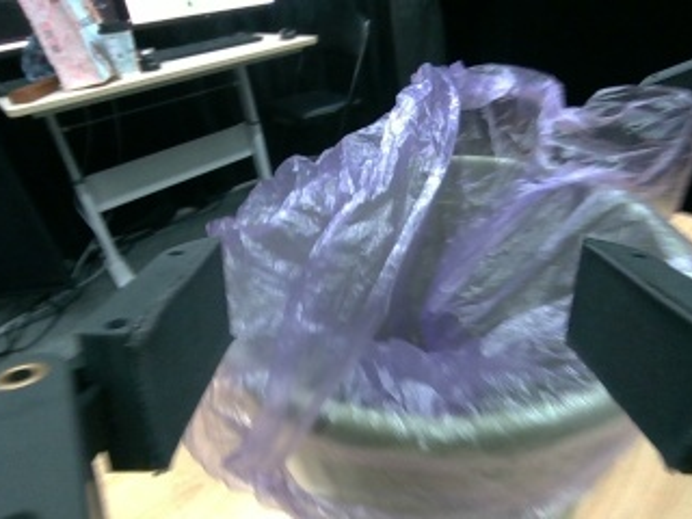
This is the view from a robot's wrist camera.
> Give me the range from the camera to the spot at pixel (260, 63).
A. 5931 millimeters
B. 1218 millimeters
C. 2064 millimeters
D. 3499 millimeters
C
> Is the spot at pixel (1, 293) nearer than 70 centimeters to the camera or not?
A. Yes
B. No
B
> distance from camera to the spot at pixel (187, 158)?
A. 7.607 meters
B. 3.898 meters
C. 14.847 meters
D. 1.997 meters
D
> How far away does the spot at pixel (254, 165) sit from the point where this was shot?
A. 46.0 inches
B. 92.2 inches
B
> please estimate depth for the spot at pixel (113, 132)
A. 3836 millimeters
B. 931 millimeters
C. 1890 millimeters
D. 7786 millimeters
C
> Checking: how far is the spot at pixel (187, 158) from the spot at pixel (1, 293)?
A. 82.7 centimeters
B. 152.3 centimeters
A
